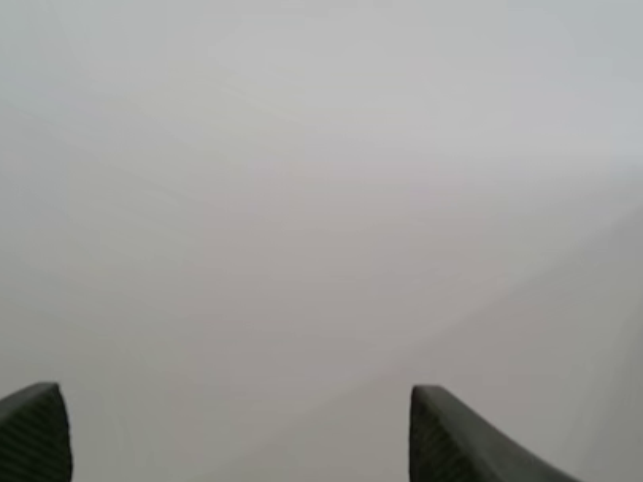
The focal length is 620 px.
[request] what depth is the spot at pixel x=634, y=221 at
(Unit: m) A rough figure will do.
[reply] 0.50
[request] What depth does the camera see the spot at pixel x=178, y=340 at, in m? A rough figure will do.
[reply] 0.39
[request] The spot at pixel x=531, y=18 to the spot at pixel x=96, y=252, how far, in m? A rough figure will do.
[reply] 0.35
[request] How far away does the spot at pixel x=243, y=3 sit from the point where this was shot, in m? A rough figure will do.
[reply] 0.39
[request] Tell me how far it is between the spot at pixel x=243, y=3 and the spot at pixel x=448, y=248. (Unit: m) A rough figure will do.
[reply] 0.22
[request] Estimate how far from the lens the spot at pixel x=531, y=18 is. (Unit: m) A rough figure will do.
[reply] 0.45
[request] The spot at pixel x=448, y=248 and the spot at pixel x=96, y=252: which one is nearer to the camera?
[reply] spot at pixel x=96, y=252
